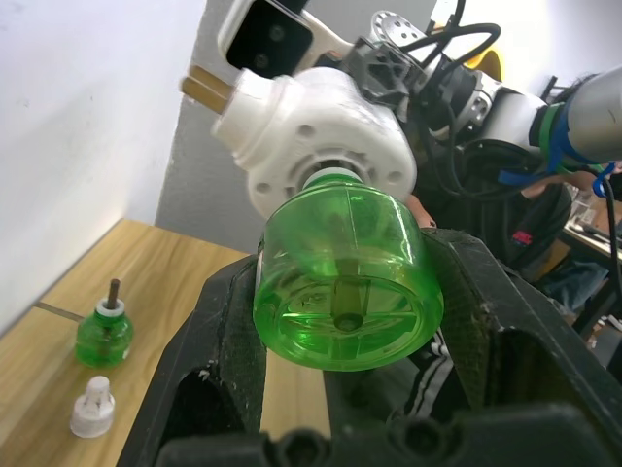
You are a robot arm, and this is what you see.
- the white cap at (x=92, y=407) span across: 2.9 cm
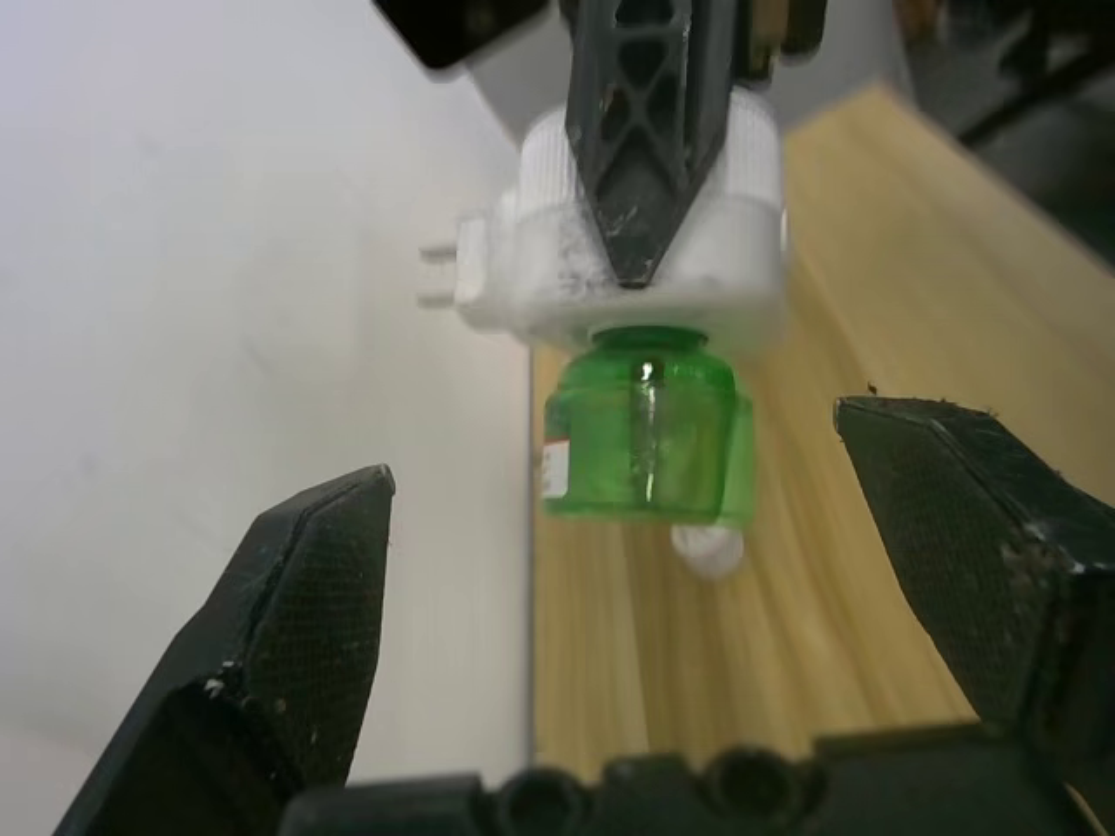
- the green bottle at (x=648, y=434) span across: 3.3 cm
